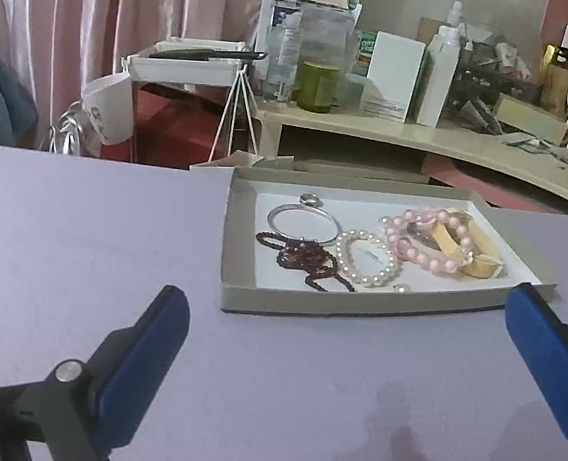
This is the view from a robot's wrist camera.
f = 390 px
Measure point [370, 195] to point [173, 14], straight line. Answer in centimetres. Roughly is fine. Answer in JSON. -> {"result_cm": 82}
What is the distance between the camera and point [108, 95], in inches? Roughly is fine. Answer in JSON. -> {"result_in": 22}
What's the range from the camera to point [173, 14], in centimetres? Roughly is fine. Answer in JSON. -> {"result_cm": 90}
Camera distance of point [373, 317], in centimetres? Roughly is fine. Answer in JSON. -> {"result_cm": 28}
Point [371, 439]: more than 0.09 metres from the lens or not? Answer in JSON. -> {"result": true}
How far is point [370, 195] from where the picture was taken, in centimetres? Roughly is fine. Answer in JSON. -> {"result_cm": 44}
